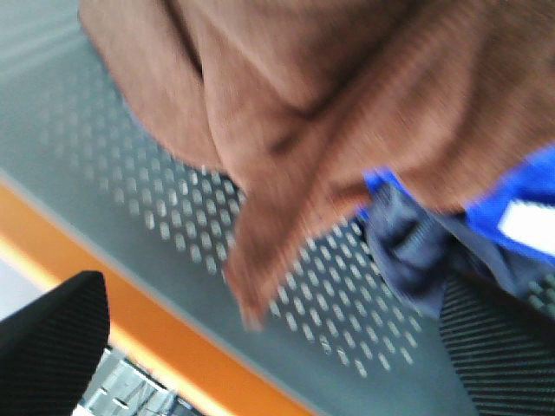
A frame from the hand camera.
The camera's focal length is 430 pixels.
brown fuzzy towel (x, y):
(x=329, y=96)
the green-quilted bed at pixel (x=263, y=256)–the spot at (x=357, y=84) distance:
green-quilted bed not visible
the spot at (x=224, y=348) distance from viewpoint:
20.6 cm
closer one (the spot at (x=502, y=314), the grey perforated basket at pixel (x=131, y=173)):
the spot at (x=502, y=314)
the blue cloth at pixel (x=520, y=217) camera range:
21.0 cm
